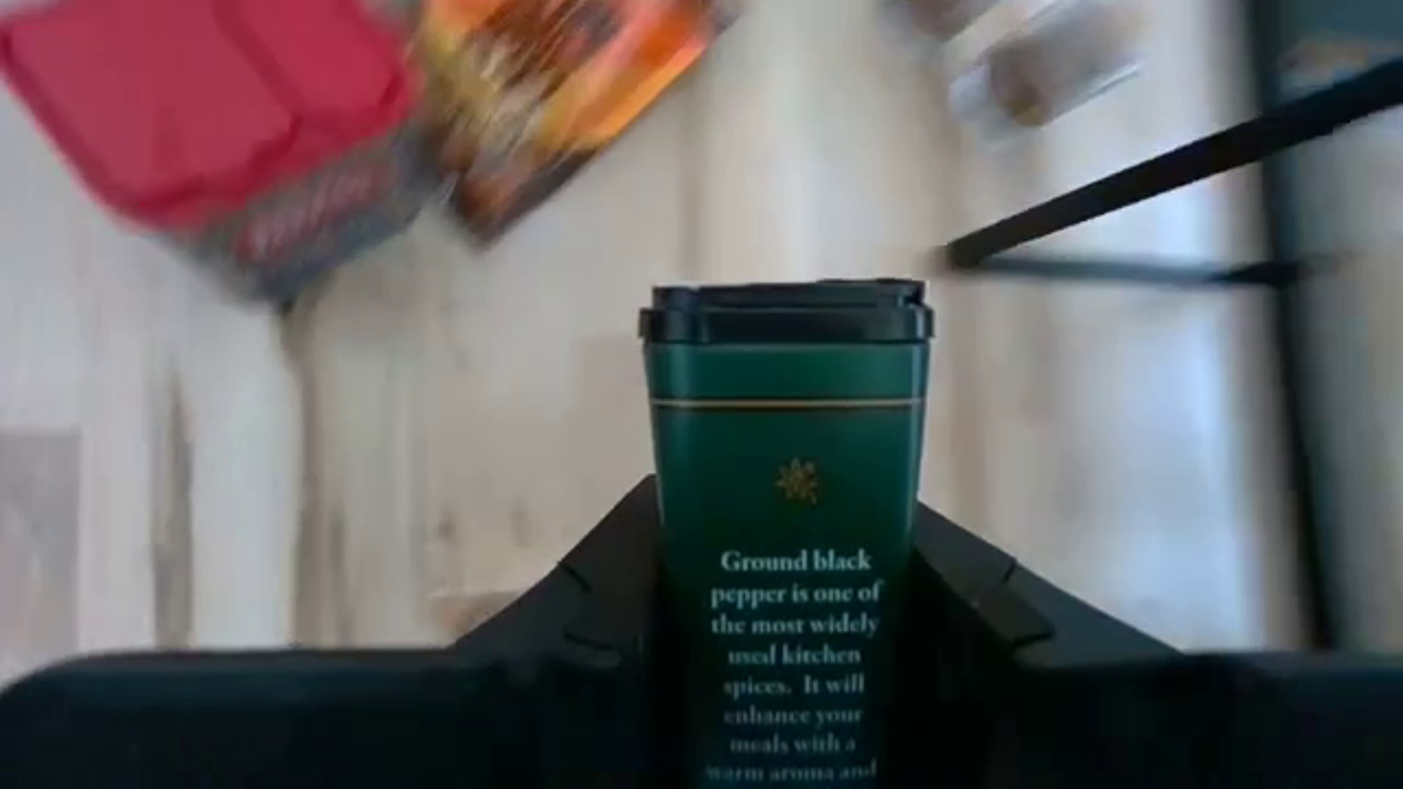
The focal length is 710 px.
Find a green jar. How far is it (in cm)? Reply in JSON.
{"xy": [785, 362], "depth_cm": 6.6}
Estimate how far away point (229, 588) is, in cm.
19.9
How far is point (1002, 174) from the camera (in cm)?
31.2
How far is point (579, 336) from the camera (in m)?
0.24
